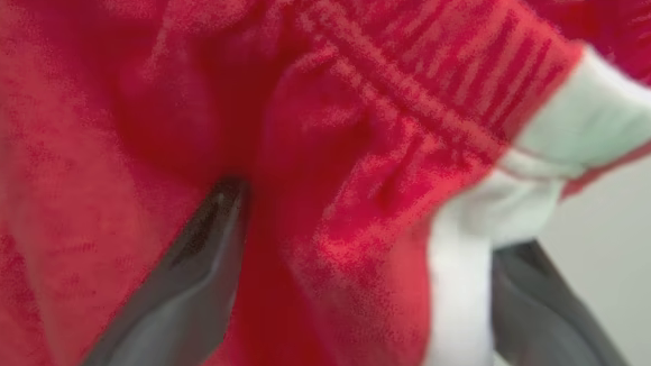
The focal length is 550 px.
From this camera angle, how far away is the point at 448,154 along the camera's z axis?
0.081 metres

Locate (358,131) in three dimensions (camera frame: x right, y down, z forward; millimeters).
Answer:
(5, -8, 84)

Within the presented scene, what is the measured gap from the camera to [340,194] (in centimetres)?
8.6

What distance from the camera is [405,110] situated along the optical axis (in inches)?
3.16

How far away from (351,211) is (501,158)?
0.024m

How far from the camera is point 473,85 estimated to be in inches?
3.05

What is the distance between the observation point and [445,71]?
78 millimetres

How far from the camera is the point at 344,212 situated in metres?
0.085

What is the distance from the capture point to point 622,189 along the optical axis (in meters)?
0.585

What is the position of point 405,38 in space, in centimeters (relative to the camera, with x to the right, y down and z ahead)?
(1.1, -2.1, 7.8)

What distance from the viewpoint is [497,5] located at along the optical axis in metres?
0.073

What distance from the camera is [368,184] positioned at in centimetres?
8.4

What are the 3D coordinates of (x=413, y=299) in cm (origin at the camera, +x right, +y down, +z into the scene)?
(1.3, 1.8, 8.4)
